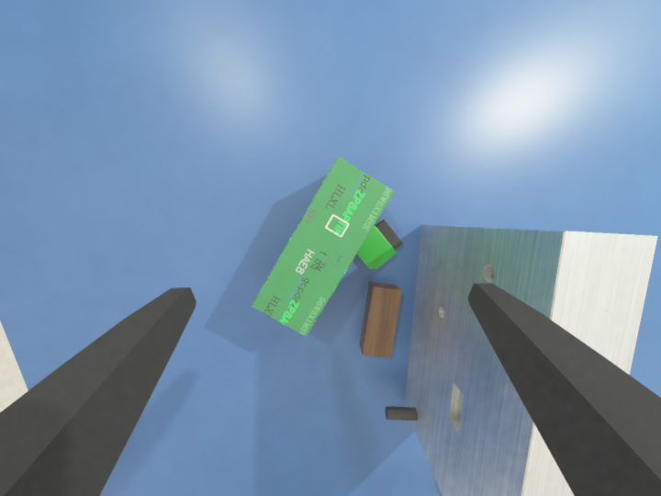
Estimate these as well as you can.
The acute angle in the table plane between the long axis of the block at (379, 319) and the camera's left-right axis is 82 deg.
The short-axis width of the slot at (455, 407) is 0.014 meters.
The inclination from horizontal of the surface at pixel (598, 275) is 0 deg.
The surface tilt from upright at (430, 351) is 0 deg.
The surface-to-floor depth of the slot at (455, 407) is 0.006 meters.
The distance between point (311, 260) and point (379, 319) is 0.099 meters.
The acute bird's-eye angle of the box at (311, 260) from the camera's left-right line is 59 deg.
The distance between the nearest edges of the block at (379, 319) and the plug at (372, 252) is 0.014 meters.
